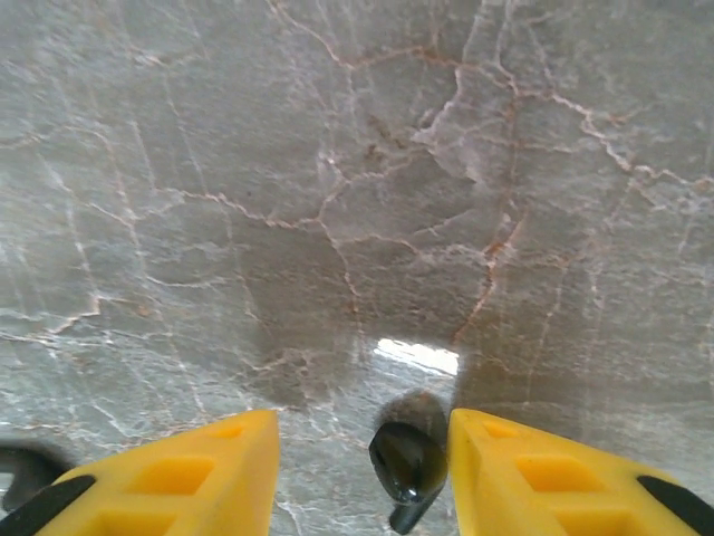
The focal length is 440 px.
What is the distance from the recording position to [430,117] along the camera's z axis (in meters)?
0.07

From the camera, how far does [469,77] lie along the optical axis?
6.8cm

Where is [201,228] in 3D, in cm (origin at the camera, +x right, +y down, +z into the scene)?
(-3.2, -0.7, 8.7)

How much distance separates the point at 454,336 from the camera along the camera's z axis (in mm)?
86

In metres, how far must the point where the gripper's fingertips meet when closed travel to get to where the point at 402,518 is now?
0.03

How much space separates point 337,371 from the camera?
9.4 cm

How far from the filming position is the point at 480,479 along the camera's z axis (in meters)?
0.07

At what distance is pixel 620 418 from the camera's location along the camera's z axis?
0.09 metres

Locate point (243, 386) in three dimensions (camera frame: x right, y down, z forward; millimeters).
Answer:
(-27, 28, 101)

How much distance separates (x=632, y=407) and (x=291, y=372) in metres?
0.07

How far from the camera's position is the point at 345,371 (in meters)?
0.09

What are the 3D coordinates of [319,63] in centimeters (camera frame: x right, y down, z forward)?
(-0.7, -3.3, 7.1)

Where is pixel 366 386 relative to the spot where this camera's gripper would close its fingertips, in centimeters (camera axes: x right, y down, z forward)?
(0.1, -0.9, 0.1)

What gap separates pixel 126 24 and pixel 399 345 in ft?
0.25

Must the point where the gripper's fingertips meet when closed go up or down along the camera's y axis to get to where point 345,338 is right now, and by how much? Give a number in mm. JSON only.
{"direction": "up", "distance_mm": 20}

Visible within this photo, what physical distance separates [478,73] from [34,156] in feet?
0.29

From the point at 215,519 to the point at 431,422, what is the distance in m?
0.05

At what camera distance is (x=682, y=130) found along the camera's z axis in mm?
65

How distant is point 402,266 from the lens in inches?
3.22

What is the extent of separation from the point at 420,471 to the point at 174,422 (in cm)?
6.3

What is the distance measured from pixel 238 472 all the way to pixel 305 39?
2.69 inches

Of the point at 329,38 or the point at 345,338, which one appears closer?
the point at 329,38

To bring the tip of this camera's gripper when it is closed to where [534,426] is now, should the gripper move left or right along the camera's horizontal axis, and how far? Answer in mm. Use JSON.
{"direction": "right", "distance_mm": 36}
